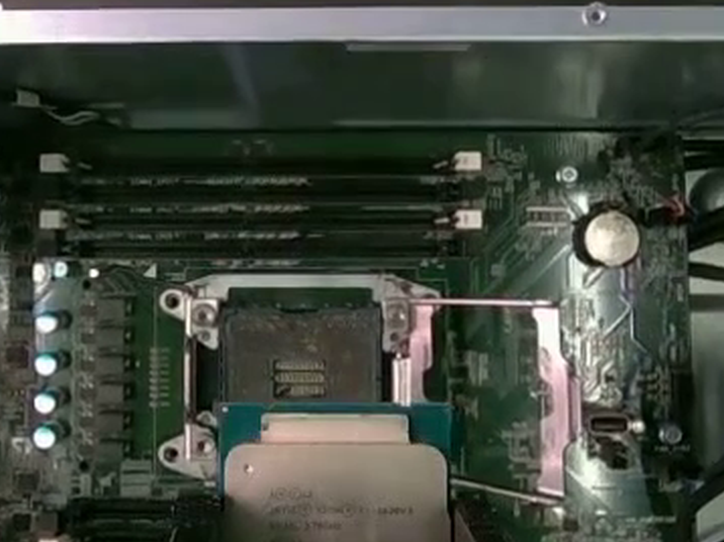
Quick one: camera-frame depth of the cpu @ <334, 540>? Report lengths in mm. 155
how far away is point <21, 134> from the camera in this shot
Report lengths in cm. 28.9
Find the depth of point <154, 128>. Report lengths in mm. 292
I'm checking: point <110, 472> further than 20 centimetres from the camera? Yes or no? yes
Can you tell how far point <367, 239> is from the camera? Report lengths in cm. 29.6
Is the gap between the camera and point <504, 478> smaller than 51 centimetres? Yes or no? yes
